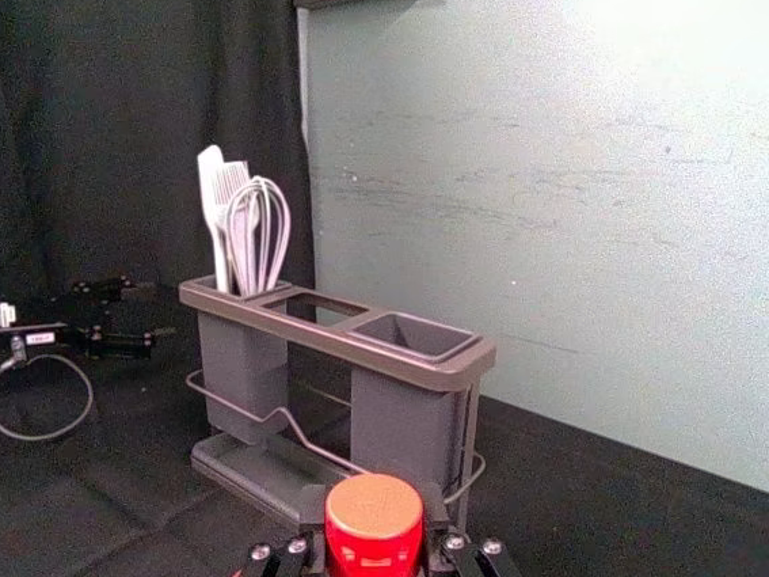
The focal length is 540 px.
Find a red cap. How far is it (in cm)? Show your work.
Pixel: (376, 534)
Opposite edges: (326, 535), (425, 535)
Size in pixels = 425 - 326 = 99 px
Real size ≈ 2.6 cm
Depth = focal length · real size / size in pixels = 540 · 2.6 / 99 = 14.2 cm
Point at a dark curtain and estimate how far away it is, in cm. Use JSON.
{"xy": [130, 158], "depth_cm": 90.4}
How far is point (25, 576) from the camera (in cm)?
34.7
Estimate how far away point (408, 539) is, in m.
0.135
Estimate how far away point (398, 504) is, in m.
0.142
